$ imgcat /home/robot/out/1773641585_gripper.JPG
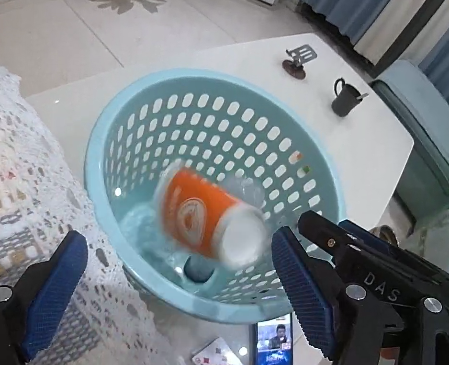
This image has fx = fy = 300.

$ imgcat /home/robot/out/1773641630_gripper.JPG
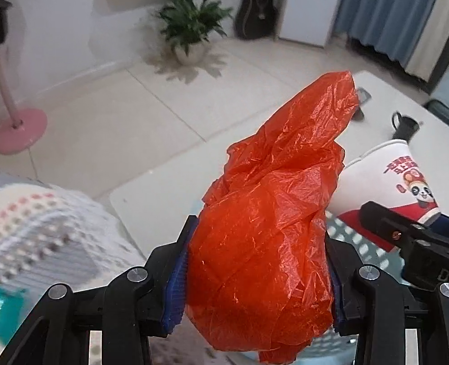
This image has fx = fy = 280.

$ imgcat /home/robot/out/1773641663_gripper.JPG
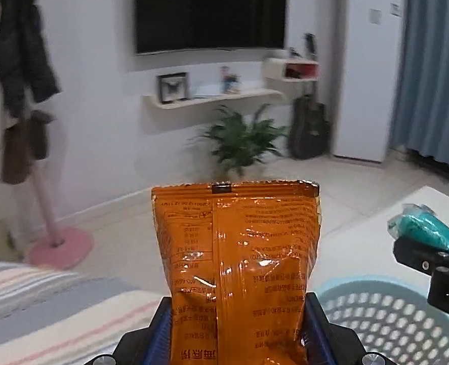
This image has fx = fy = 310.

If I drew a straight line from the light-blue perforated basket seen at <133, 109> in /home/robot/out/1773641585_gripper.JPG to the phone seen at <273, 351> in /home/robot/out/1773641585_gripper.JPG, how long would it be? Approximately 16.8 in.
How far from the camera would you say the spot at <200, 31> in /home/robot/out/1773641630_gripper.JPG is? Approximately 60.1 in.
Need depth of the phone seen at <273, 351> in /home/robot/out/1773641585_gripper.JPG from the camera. Approximately 17.1 in.
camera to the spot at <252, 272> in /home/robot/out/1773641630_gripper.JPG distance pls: Approximately 3.2 in.
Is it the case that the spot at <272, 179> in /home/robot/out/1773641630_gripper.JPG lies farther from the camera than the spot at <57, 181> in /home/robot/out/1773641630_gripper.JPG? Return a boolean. False
